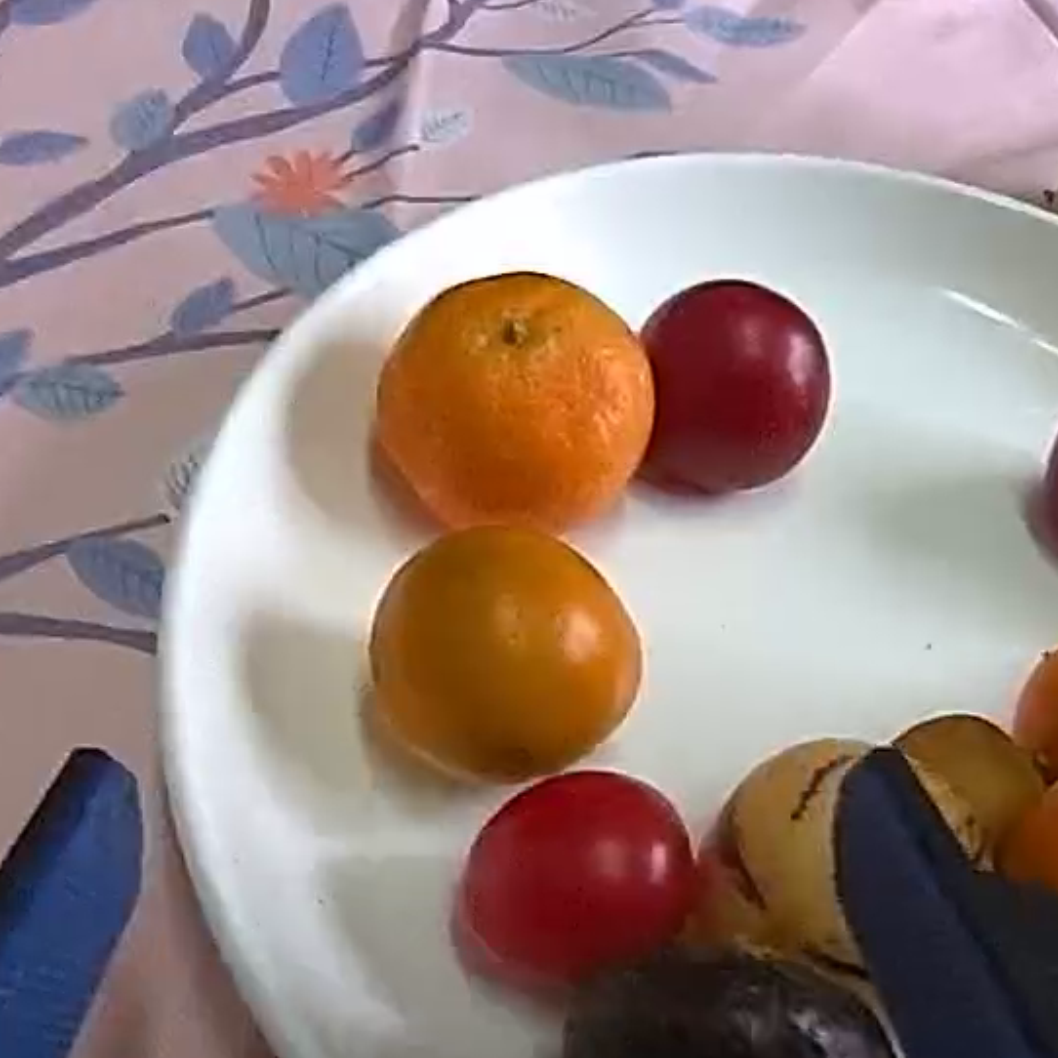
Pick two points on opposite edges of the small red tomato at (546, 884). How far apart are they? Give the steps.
Physical size ~ 3.2 cm
Endpoints: (461, 916), (690, 831)
Size in pixels = sqrt((690 - 461)**2 + (916 - 831)**2) = 244 px
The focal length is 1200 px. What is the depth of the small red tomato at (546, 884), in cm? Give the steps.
Depth = focal length * physical size / size in pixels = 1200 * 3.2 / 244 = 15.7 cm
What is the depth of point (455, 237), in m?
0.236
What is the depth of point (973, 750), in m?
0.159
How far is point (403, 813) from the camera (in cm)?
17.5
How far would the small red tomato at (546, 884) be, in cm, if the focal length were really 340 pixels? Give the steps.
Depth = focal length * physical size / size in pixels = 340 * 3.2 / 244 = 4.5 cm
